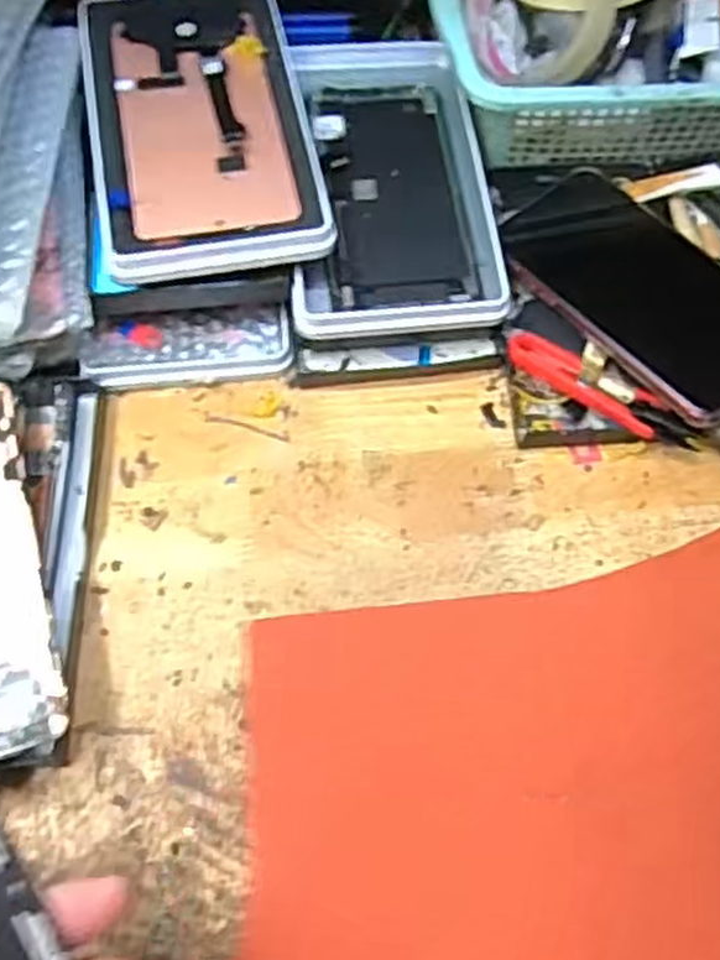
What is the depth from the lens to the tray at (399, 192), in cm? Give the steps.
Edges: (399, 42), (399, 337)
Physical span across the line of sight ≈ 14.9 cm
Span in pixels = 337 - 42 = 295 px
Focal length ≈ 910 px
Depth = focal length × physical span / span in pixels = 910 × 14.9 / 295 = 46.0 cm
